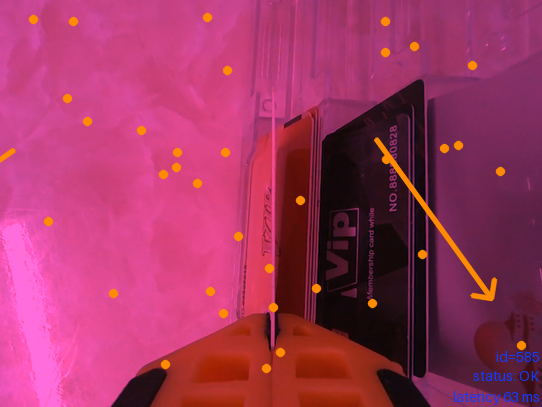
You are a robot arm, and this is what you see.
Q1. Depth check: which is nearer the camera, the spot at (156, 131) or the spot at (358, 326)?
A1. the spot at (358, 326)

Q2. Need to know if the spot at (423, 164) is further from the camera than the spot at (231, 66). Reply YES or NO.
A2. NO

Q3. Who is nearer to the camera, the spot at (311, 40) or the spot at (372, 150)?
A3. the spot at (372, 150)

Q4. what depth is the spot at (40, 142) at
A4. 6.4 inches

